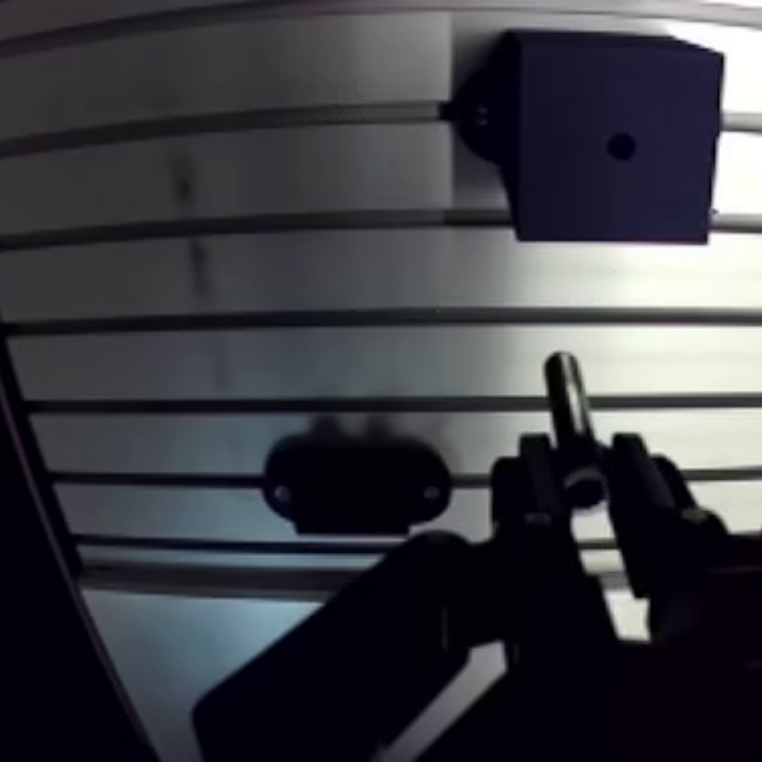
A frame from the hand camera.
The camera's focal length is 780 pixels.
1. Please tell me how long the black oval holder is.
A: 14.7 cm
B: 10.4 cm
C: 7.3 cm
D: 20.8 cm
B
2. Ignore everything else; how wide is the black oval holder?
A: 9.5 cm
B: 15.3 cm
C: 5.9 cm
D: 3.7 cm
C
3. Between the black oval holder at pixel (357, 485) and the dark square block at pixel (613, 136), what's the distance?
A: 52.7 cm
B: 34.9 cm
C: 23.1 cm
C
